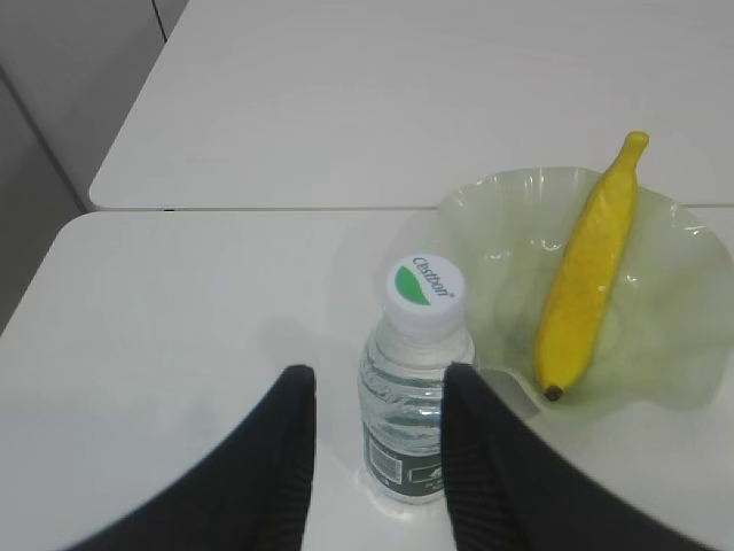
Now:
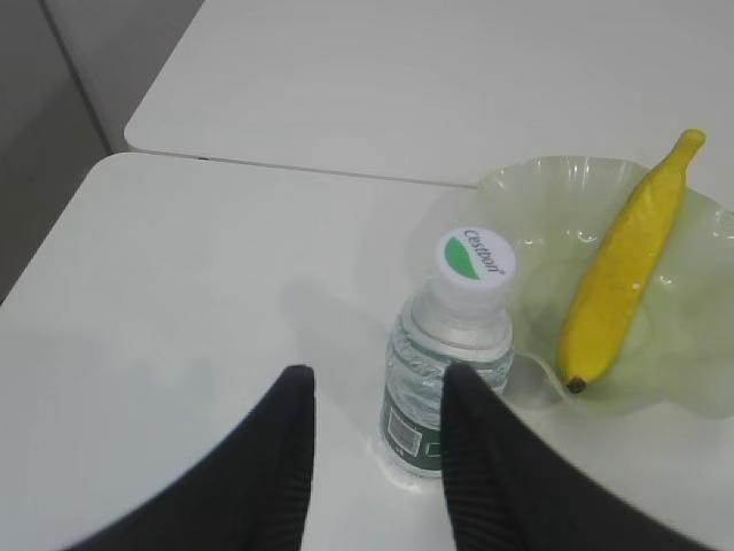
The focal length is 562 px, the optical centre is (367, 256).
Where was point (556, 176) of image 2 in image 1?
[514, 189]
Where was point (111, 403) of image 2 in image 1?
[94, 467]
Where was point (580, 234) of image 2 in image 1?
[544, 243]
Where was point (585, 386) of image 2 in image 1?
[562, 393]
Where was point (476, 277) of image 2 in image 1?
[427, 302]
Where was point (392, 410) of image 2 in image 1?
[371, 441]
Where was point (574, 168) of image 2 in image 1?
[529, 180]
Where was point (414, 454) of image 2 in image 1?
[399, 482]
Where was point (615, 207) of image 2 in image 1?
[574, 213]
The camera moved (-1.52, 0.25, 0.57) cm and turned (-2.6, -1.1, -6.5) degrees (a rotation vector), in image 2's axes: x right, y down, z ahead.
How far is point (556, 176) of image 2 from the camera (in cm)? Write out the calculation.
In image 1: (514, 189)
Lens distortion: small
Corrected for the turn = (514, 189) rotated by (2.6, 1.1, 6.5) degrees = (535, 181)
Shift in x = 535 - 556 = -21 px
Pixels from centre = 535 - 367 = 168 px
Depth = (focal length * move right - pixels from centre * move ahead) / shift = (562 * (-1.52) - 168 * 0.57) / (-21) = (-854.24 - 95.76) / (-21) = -950 / (-21) = 45.2 cm
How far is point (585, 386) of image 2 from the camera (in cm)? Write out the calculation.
In image 1: (562, 393)
Lens distortion: small
Corrected for the turn = (562, 393) rotated by (2.6, 1.1, 6.5) degrees = (557, 389)
Shift in x = 557 - 585 = -28 px
Pixels from centre = 557 - 367 = 190 px
Depth = (focal length * move right - pixels from centre * move ahead) / shift = (562 * (-1.52) - 190 * 0.57) / (-28) = (-854.24 - 108.3) / (-28) = -962.54 / (-28) = 34.4 cm
